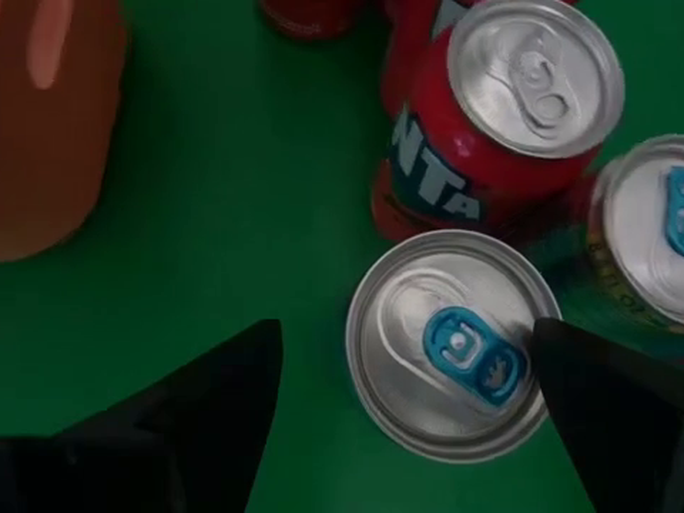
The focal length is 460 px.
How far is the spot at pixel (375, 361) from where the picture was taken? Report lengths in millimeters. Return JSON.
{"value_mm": 104}
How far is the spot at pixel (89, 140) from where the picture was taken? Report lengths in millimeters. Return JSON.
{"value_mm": 198}
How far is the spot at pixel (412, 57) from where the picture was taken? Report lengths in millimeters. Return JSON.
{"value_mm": 206}
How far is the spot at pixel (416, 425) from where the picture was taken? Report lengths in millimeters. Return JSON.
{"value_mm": 102}
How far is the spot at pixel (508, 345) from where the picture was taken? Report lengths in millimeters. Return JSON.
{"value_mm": 104}
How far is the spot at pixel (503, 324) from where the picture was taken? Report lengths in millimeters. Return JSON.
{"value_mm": 108}
